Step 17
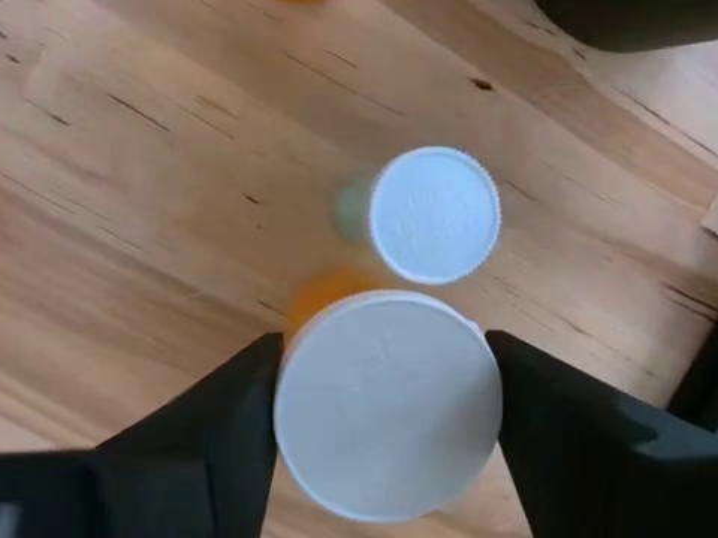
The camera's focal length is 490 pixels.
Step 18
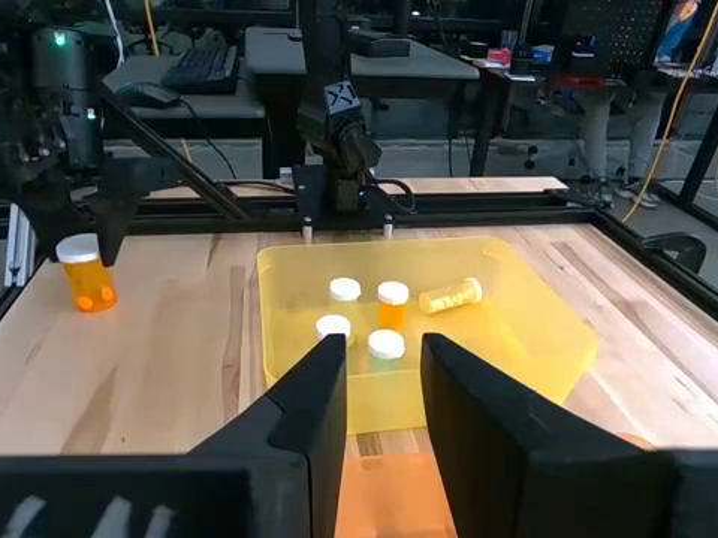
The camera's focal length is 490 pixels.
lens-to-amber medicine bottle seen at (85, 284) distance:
453 millimeters
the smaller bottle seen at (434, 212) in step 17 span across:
27 millimeters
